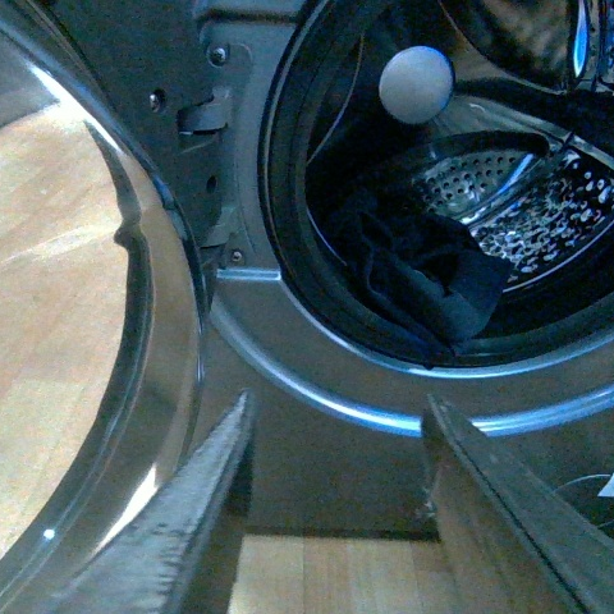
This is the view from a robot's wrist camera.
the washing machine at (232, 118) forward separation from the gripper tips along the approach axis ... 28.7 cm
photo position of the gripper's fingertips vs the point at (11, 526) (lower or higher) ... higher
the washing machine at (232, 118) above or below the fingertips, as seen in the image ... above
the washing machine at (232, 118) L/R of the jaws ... left
